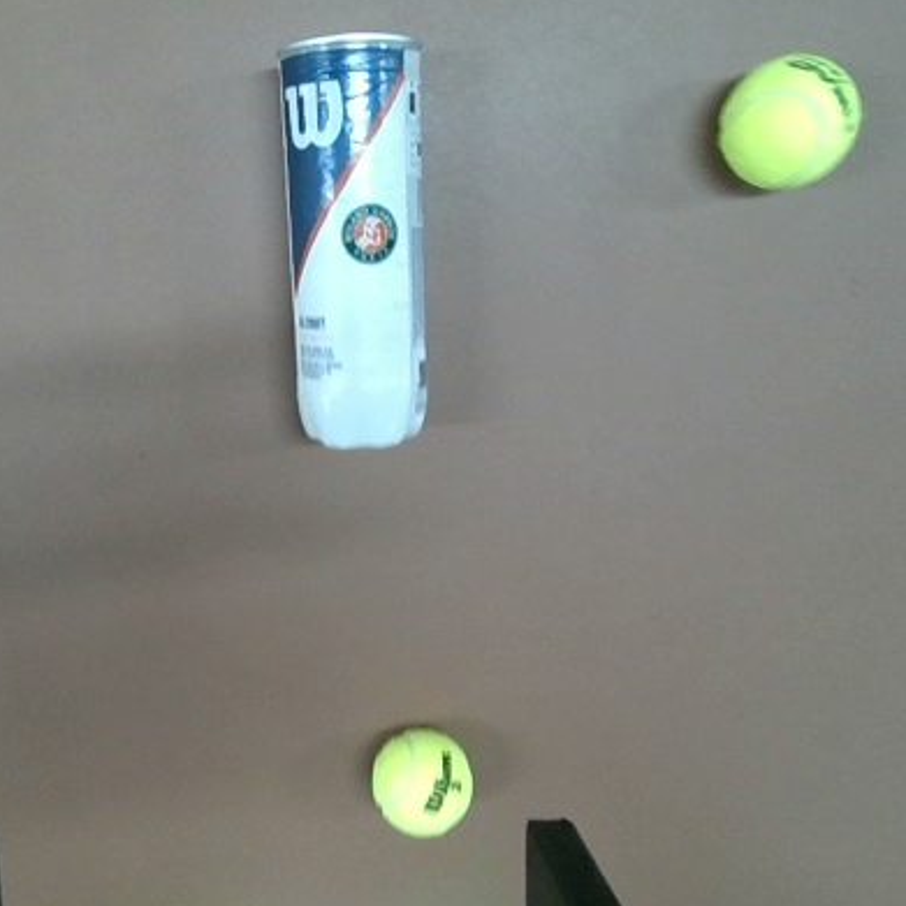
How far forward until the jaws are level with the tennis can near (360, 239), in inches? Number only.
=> 12.7
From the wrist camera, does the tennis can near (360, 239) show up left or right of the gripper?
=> right
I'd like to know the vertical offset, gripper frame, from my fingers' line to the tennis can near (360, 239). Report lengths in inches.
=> up by 6.4
